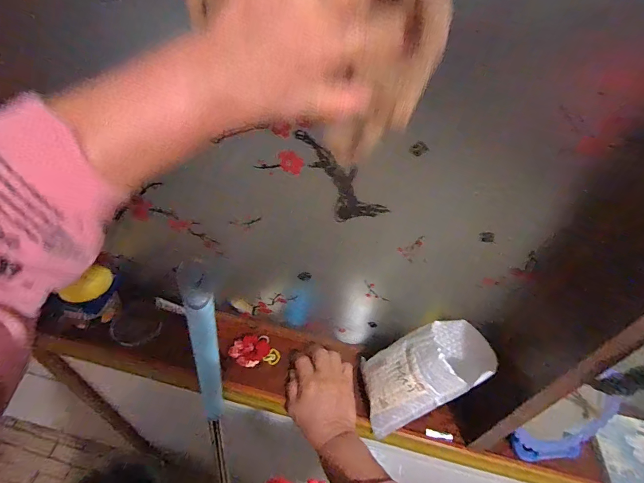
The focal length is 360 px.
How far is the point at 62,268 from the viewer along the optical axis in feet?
0.887

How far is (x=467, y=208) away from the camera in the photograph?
49.9cm

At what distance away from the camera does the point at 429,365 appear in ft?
1.578

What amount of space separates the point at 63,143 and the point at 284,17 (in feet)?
0.563

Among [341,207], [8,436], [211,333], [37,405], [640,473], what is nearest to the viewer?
[341,207]

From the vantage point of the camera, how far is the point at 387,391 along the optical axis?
525 millimetres

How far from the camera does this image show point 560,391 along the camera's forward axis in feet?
1.215

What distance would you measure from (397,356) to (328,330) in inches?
5.40

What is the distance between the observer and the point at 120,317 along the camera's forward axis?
2.058 ft

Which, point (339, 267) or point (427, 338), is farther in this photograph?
point (339, 267)

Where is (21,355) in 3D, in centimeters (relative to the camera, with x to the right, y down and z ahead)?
(-22.1, 8.4, 26.2)

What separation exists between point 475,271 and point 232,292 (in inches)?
15.84

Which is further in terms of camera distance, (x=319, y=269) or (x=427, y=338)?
(x=319, y=269)

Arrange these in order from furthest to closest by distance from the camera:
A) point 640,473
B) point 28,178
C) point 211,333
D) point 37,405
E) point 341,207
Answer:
point 37,405 > point 640,473 > point 211,333 > point 341,207 > point 28,178

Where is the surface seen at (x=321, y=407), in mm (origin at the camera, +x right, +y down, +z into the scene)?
(0, 245, 521)

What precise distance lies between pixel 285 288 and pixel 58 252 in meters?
0.398

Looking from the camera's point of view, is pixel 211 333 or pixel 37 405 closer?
pixel 211 333

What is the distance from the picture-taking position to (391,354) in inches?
21.13

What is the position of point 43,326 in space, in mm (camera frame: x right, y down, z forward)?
(-472, 144, 601)

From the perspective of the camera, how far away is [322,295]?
0.624 metres

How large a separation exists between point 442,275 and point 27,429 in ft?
5.208

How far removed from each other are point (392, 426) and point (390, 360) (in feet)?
0.313

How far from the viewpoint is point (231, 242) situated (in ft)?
2.046
